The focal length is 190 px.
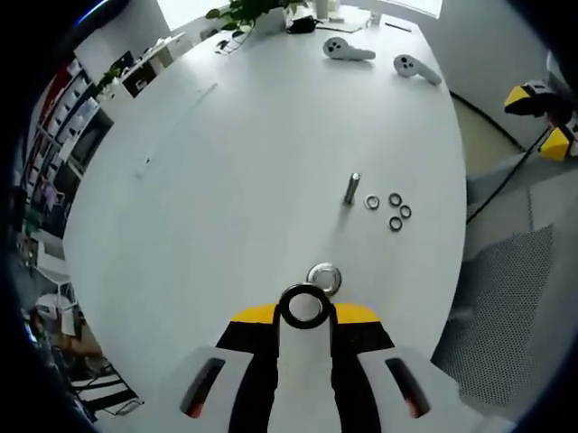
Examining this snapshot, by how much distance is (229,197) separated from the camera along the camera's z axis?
0.844 feet

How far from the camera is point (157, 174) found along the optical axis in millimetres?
293

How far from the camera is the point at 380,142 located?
264 mm

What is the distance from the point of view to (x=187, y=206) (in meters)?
0.261

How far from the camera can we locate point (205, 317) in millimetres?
208

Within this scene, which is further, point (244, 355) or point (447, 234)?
point (447, 234)

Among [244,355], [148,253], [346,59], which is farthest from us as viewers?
[346,59]

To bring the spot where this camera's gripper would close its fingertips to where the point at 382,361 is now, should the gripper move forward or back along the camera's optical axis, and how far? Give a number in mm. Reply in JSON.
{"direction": "back", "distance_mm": 73}

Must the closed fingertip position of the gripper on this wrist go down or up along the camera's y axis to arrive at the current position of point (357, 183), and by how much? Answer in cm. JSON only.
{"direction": "up", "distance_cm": 8.7}

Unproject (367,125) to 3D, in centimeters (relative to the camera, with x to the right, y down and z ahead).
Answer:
(10.7, -15.7, 27.7)

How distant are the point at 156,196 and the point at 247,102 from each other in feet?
0.836

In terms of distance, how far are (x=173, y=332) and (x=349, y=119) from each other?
1.447ft

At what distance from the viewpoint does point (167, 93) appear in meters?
0.417

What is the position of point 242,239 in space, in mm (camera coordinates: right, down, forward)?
(-77, 24, 236)

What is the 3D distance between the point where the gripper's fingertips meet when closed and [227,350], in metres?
0.070

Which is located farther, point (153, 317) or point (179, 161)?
point (179, 161)

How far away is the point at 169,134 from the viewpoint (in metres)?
0.327

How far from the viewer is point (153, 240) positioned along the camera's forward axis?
0.250 metres

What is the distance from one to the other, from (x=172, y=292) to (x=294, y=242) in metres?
0.200

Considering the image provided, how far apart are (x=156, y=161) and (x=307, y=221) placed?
0.349 meters

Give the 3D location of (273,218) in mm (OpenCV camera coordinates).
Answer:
(-37, -2, 241)

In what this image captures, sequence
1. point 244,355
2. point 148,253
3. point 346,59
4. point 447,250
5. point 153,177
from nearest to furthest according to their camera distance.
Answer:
point 244,355 → point 447,250 → point 148,253 → point 153,177 → point 346,59

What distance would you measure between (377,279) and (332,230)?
0.080 metres

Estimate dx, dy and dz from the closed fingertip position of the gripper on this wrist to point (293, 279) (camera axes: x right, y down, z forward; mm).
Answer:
(-7, 18, 92)

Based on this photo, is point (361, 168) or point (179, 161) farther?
point (179, 161)

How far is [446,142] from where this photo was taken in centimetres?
25.8

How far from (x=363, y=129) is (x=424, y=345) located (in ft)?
1.092
